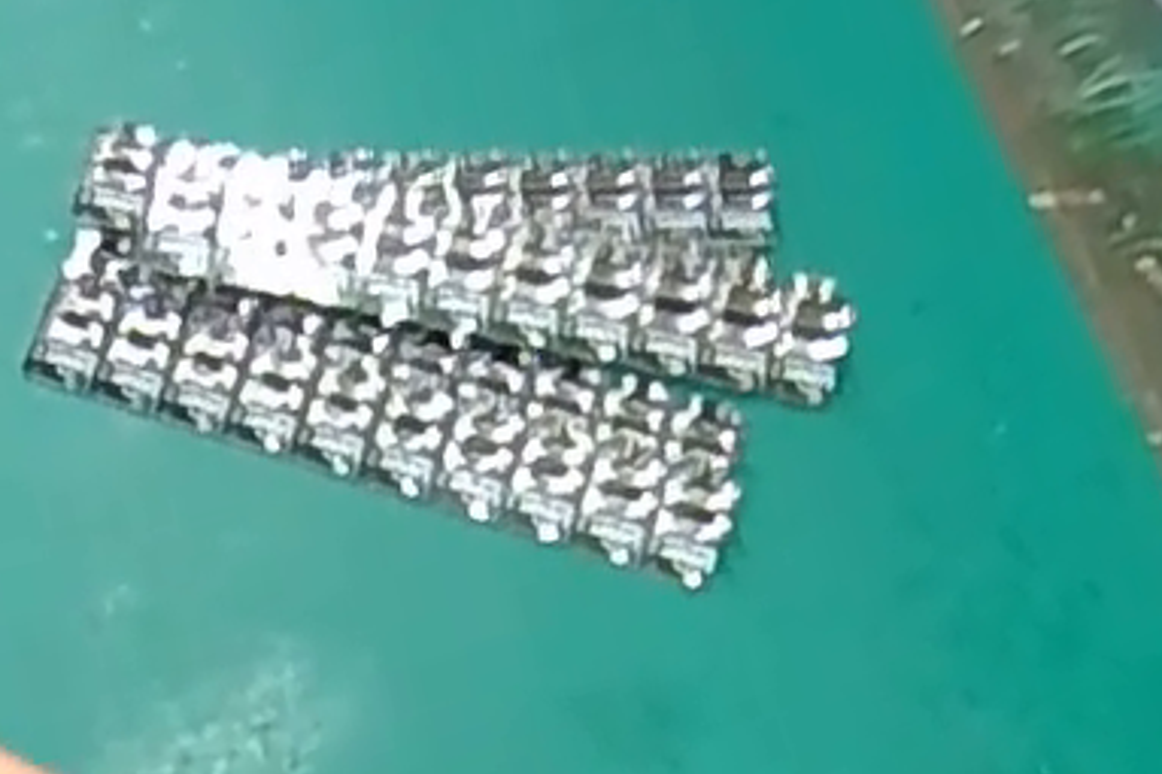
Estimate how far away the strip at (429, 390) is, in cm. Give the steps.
Edges: (44, 302), (739, 508)
True size ≈ 11.1 cm
Size in pixels = √((739 - 44)² + (508 - 302)²) = 725 px
Focal length ≈ 1910 px
Distance from the camera = focal length · true size / size in pixels = 1910 · 11.1 / 725 = 29.2 cm
